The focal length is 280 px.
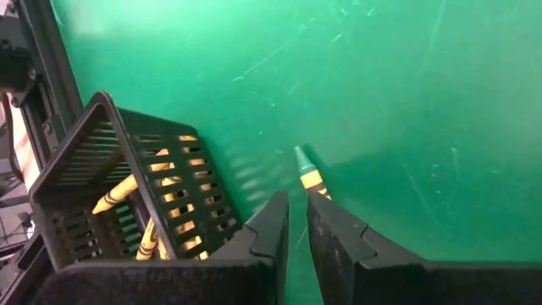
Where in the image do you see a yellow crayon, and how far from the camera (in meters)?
(309, 176), 0.119 meters

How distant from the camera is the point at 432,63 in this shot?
9.4cm

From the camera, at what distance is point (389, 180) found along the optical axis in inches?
4.25

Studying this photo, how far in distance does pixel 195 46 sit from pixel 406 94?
0.111 metres

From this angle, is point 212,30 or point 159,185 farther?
point 212,30

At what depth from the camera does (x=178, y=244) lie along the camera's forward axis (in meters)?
0.106

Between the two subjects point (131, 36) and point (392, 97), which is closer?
point (392, 97)

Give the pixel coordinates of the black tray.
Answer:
(127, 199)

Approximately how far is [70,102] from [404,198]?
0.817 feet

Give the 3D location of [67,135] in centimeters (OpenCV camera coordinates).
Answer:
(-9.8, -0.9, 12.9)

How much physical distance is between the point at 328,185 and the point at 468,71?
6.6 centimetres

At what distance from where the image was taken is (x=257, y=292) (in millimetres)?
37

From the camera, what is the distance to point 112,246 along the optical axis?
179 millimetres

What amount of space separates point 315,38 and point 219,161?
0.081 meters

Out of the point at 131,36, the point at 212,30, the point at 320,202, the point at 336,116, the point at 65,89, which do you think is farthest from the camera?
the point at 65,89

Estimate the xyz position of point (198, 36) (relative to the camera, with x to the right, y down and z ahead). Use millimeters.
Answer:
(-41, -64, 148)

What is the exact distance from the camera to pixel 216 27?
141 millimetres

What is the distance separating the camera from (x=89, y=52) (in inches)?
8.18

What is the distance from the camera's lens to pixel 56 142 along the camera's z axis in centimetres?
20.7
